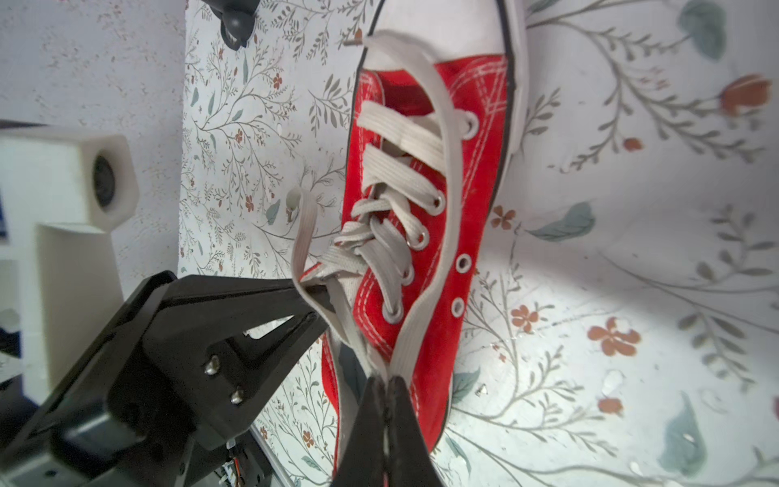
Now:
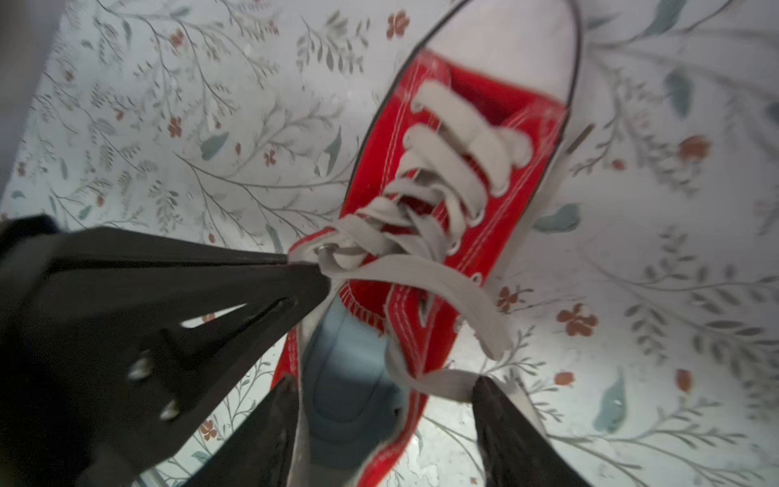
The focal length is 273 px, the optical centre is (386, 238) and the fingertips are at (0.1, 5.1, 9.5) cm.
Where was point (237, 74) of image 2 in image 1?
[277, 152]
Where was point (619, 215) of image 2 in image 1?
[646, 205]
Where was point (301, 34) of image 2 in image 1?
[311, 105]
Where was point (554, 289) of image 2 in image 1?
[579, 303]
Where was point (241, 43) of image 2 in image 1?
[275, 126]
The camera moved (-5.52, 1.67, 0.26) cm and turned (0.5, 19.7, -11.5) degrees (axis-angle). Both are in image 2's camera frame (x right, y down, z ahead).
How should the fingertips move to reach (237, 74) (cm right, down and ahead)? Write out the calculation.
In image 1: (277, 152)
Lens distortion: small
Corrected for the turn = (277, 152) rotated by (-0.5, -19.7, 11.5) degrees = (172, 101)
Shift in x = 172 - 237 = -65 px
Pixels from centre = 172 - 386 = -214 px
Depth = (focal length * move right - pixels from centre * move ahead) / shift = (273 * (-5.52) - (-214) * 0.26) / (-65) = (-1506.96 - (-55.64)) / (-65) = -1451.32 / (-65) = 22.3 cm
Right of the camera ~ -12.2 cm
Down from the camera ~ -12.5 cm
From the fingertips = (right, down, depth) - fingertips = (-12.2, -12.5, 22.3) - (0.1, 5.1, 9.5) = (-12.3, -17.6, 12.8) cm
Between the fingers? no
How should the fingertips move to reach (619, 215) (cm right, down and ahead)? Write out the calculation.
In image 1: (646, 205)
Lens distortion: small
Corrected for the turn = (646, 205) rotated by (-0.5, -19.7, 11.5) degrees = (508, 247)
Shift in x = 508 - 619 = -111 px
Pixels from centre = 508 - 386 = 122 px
Depth = (focal length * move right - pixels from centre * move ahead) / shift = (273 * (-5.52) - 122 * 0.26) / (-111) = (-1506.96 - 31.72) / (-111) = -1538.68 / (-111) = 13.9 cm
Right of the camera = (x - centre x) * depth / focal length = (619 - 386) * 13.9 / 273 = 11.9 cm
Down from the camera = (y - centre y) * depth / focal length = (215 - 238) * 13.9 / 273 = -1.2 cm
From the fingertips = (right, down, depth) - fingertips = (11.9, -1.2, 13.9) - (0.1, 5.1, 9.5) = (11.8, -6.3, 4.4) cm
Between the fingers? no
